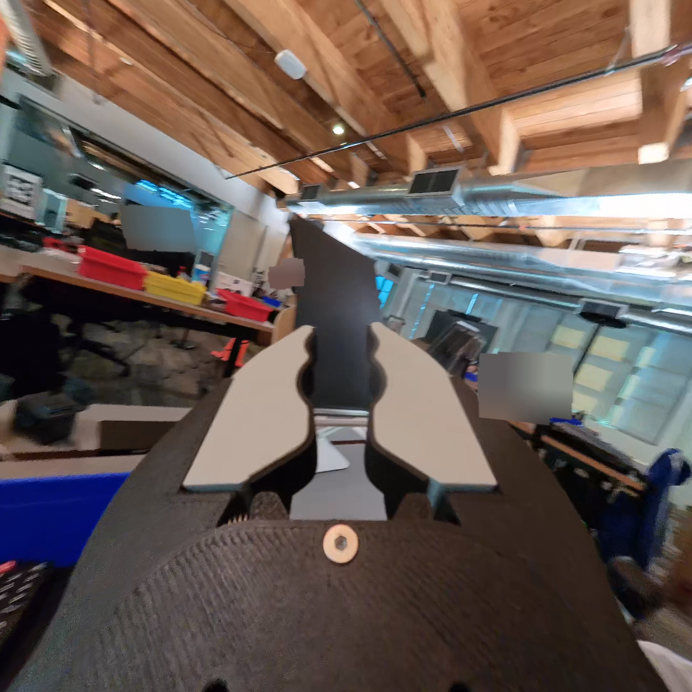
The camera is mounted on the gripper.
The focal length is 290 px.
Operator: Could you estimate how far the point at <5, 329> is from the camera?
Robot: Close to 5ft.
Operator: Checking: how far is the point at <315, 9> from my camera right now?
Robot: Close to 9ft.
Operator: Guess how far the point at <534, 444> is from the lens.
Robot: I'd say 6ft.
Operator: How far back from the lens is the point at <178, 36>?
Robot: Roughly 10ft from the viewpoint.
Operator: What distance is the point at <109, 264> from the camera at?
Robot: Maybe 5ft.
